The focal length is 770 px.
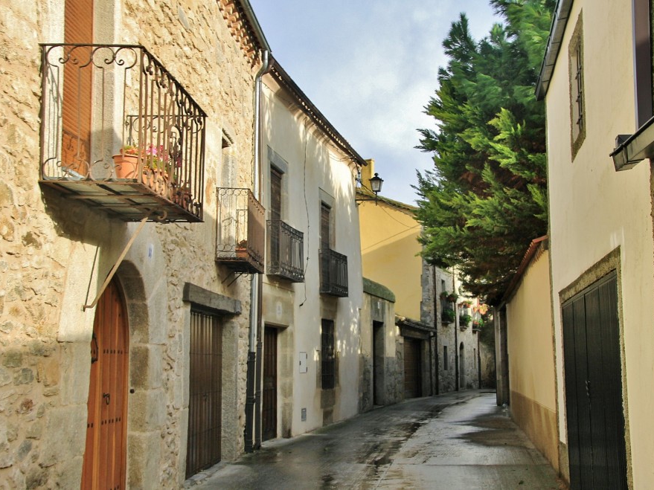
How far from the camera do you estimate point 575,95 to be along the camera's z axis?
7048mm

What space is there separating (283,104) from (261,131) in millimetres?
1925

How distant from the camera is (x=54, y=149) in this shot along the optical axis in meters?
5.14

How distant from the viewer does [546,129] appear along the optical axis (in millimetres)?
9575

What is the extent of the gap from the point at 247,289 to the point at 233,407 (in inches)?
69.4

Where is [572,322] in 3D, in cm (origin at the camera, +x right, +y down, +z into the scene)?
(229, 72, 713)

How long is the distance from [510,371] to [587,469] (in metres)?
11.6

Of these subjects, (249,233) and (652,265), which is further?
(249,233)

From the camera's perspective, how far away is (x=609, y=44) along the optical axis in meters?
5.05

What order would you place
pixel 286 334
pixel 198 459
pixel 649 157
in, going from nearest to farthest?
pixel 649 157
pixel 198 459
pixel 286 334

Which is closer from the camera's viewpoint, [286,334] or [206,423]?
[206,423]

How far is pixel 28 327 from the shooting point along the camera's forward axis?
488 centimetres

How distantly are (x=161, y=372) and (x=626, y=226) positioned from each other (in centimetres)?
479

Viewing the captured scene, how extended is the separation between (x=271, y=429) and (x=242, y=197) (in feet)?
14.8

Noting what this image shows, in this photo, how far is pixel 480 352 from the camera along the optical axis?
39670mm

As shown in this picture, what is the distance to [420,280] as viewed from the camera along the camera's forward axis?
91.8 feet

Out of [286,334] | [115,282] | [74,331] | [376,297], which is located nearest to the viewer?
[74,331]

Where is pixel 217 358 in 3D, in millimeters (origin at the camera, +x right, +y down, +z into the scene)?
(-1449, 1499, 10232)

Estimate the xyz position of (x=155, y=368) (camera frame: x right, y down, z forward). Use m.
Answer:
(-1.64, 1.18, 7.38)

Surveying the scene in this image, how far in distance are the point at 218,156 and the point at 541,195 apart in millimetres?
4983

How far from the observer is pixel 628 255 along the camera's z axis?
453 cm

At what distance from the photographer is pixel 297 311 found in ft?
46.7

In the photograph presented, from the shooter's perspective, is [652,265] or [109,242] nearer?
[652,265]
